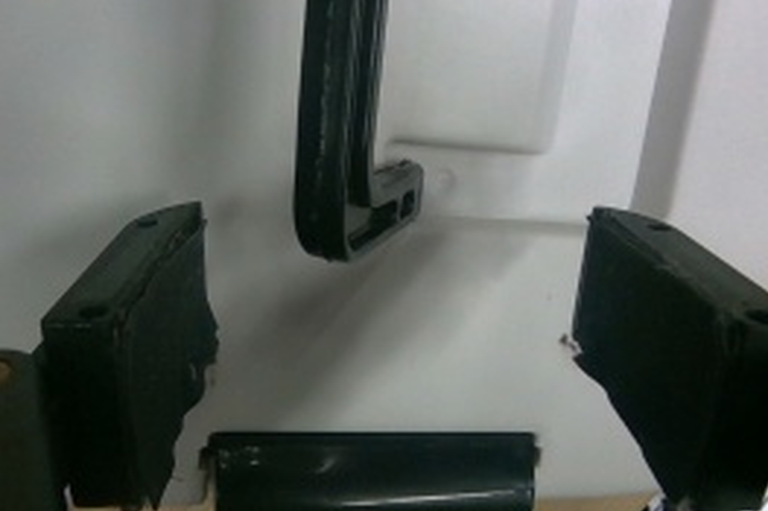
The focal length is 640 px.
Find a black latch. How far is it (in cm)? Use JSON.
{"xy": [375, 483], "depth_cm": 13.1}
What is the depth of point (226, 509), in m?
0.128
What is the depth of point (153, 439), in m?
0.074
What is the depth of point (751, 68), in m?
0.124
